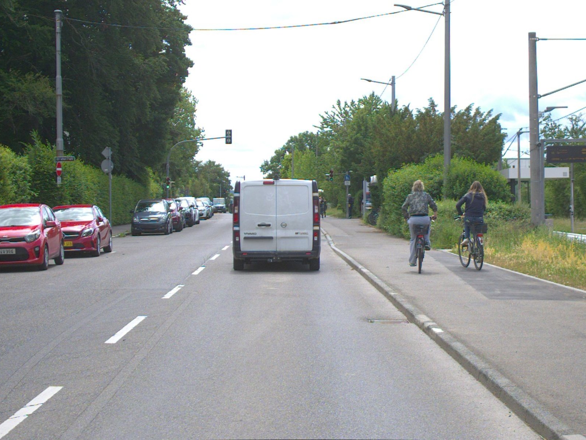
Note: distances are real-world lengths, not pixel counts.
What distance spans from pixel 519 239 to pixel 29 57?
145 feet

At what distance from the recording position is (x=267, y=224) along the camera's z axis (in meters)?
25.4

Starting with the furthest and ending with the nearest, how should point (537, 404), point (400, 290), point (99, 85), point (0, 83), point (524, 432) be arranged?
point (99, 85), point (0, 83), point (400, 290), point (537, 404), point (524, 432)

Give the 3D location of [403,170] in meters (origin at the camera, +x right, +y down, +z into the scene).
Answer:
(4.99, -2.24, 56.85)

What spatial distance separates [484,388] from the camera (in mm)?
10521

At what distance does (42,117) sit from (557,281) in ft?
157

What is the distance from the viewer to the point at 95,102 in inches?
2638

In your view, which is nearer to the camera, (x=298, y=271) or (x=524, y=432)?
(x=524, y=432)

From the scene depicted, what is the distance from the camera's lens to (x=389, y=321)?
16.4 metres

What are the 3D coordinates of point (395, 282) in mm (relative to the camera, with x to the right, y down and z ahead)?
(1846, 1115, 22498)

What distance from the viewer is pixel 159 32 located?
6755cm

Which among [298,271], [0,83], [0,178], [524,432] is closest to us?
[524,432]

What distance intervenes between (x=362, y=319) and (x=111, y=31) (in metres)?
53.9

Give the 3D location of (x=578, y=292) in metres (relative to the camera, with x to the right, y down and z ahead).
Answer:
(4.59, 1.15, 20.10)

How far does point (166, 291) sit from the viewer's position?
69.1ft

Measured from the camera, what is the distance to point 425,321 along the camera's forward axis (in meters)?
15.6

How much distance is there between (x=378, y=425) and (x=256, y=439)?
981mm

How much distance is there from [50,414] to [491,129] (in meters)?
50.1

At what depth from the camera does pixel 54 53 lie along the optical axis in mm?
63941

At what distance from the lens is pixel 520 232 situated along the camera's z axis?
37313 millimetres

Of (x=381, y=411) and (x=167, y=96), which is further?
(x=167, y=96)

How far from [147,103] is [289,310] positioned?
179 feet

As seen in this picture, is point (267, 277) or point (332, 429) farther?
point (267, 277)
